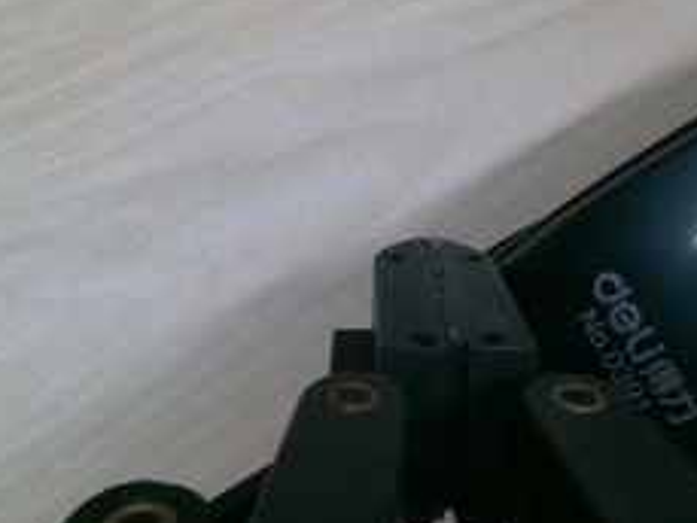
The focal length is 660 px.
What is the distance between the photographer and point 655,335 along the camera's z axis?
3.81 inches

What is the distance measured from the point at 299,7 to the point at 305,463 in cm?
11.5

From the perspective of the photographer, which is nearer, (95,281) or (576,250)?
(576,250)

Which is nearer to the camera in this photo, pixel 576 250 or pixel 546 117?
pixel 576 250

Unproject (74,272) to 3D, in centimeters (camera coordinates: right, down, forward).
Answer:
(-5.2, 0.2, 12.9)

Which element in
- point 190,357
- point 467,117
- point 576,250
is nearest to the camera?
point 576,250

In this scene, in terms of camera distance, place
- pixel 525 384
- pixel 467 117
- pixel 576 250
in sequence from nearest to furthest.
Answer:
1. pixel 525 384
2. pixel 576 250
3. pixel 467 117

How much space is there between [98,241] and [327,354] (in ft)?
0.162

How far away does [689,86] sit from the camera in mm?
152

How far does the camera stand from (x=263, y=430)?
0.122 metres

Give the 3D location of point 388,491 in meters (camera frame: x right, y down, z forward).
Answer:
(0.004, 0.021, 0.060)

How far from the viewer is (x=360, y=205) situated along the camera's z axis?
13.7 cm

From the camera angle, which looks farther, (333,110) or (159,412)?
(333,110)

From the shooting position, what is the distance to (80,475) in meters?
0.117

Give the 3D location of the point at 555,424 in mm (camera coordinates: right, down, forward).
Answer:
(22, 18, 69)

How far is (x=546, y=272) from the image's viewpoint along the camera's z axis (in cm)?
10.5

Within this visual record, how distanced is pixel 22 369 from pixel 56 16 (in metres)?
0.075

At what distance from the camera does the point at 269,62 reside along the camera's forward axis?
5.74 inches

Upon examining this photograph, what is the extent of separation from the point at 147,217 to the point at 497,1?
3.67 inches

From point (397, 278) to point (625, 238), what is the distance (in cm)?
3.5

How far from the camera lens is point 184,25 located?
5.80 inches

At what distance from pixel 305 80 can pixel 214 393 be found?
0.069m

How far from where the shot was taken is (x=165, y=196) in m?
0.135
